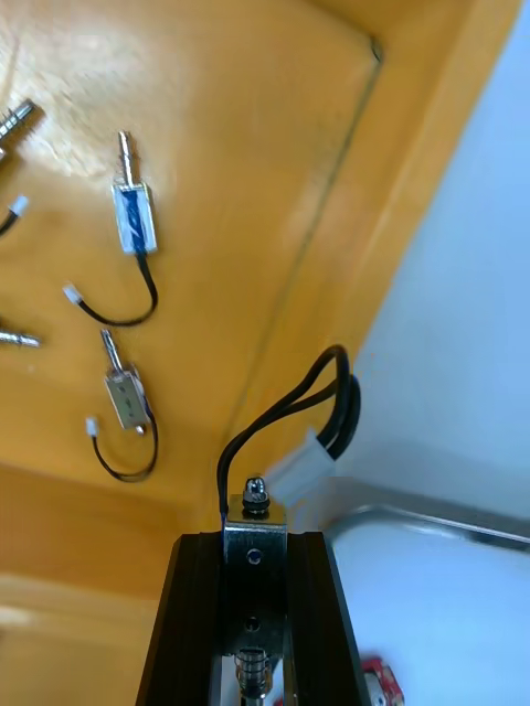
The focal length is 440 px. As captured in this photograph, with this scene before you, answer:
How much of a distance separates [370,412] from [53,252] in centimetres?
19.5

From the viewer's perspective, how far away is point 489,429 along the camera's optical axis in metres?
0.28

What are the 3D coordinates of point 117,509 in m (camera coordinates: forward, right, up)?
(0.242, -0.077, -0.094)

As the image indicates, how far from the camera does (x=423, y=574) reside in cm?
29.8

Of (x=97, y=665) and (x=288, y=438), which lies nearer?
(x=288, y=438)

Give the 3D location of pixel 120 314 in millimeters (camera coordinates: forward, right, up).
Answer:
(222, -68, 14)

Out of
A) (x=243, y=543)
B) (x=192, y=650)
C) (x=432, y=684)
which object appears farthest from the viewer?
(x=432, y=684)

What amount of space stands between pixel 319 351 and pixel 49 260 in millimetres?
138

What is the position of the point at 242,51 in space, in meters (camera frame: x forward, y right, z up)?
(0.196, -0.006, 0.133)

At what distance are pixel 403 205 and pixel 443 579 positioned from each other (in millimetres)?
271

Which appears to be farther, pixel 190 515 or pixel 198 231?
pixel 190 515

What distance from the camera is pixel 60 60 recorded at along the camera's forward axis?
187 millimetres

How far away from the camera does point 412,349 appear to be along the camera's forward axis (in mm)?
253

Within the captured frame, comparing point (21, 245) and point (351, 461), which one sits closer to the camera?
point (21, 245)

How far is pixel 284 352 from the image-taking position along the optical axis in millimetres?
218

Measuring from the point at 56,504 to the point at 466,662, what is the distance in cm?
32.8

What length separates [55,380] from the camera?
0.746 ft

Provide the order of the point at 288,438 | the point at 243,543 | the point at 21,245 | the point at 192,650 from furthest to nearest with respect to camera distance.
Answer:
the point at 21,245 > the point at 288,438 > the point at 243,543 > the point at 192,650

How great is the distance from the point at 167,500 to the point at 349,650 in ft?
0.66

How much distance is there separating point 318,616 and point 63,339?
0.19 metres

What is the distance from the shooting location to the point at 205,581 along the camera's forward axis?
8.7 cm

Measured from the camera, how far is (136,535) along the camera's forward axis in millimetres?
229

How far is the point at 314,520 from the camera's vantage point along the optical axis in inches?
10.88
